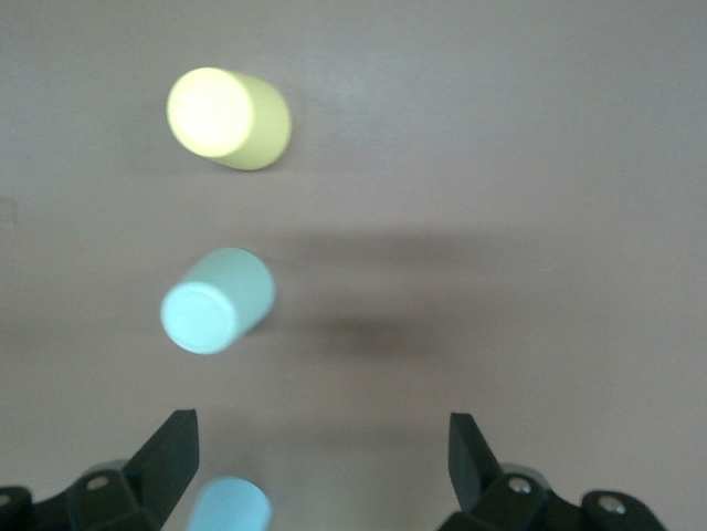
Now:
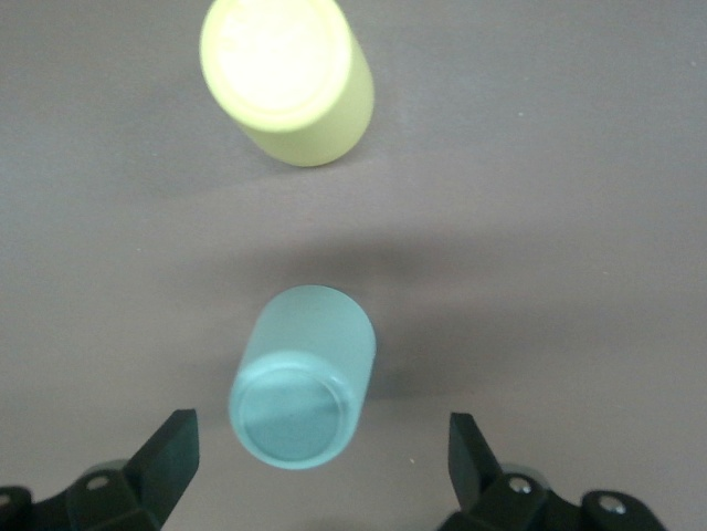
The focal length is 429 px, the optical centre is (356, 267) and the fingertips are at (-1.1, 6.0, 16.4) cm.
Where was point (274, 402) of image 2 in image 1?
[187, 309]
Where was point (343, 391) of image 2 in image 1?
[230, 311]
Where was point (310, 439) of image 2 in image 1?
[205, 334]
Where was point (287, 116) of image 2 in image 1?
[214, 149]
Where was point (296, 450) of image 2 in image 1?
[197, 340]
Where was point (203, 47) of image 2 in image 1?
[169, 104]
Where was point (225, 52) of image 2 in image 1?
[180, 110]
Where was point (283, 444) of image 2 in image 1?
[190, 335]
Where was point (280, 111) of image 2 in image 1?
[210, 146]
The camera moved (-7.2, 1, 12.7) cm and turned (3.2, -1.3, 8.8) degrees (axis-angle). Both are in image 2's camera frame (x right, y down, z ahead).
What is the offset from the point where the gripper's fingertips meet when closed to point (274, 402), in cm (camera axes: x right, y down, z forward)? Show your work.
In image 1: (187, 309)
Lens distortion: small
Without the rotation = (187, 309) rotated by (-3.2, 1.3, -8.8) degrees = (207, 358)
Disparity in x = 207 - 274 = -67 px
Pixels from centre = 207 - 356 = -149 px
Depth = (focal length × move right - pixels from centre × move ahead) / disparity = (429 × (-7.2) - (-149) × 12.7) / (-67) = (-3088.8 - (-1892.3)) / (-67) = -1196.5 / (-67) = 17.9 cm
Right of the camera = (x - centre x) × depth / focal length = (274 - 356) × 17.9 / 429 = -3.4 cm
Down from the camera = (y - centre y) × depth / focal length = (402 - 267) × 17.9 / 429 = 5.6 cm
Offset = (right, down, depth) - fingertips = (-3.4, 5.6, 17.9) - (-1.1, 6.0, 16.4) = (-2.3, -0.4, 1.5) cm
If I closed now, would that point be between the fingertips? no
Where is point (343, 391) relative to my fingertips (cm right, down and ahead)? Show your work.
In image 1: (230, 311)
Lens distortion: small
Without the rotation = (230, 311) rotated by (-3.2, 1.3, -8.8) degrees = (249, 353)
Disparity in x = 249 - 343 = -94 px
Pixels from centre = 249 - 356 = -107 px
Depth = (focal length × move right - pixels from centre × move ahead) / disparity = (429 × (-7.2) - (-107) × 12.7) / (-94) = (-3088.8 - (-1358.9)) / (-94) = -1729.9 / (-94) = 18.4 cm
Right of the camera = (x - centre x) × depth / focal length = (343 - 356) × 18.4 / 429 = -0.6 cm
Down from the camera = (y - centre y) × depth / focal length = (391 - 267) × 18.4 / 429 = 5.3 cm
Offset = (right, down, depth) - fingertips = (-0.6, 5.3, 18.4) - (-1.1, 6.0, 16.4) = (0.5, -0.7, 2.0) cm
If I closed now, would that point be between the fingertips? no
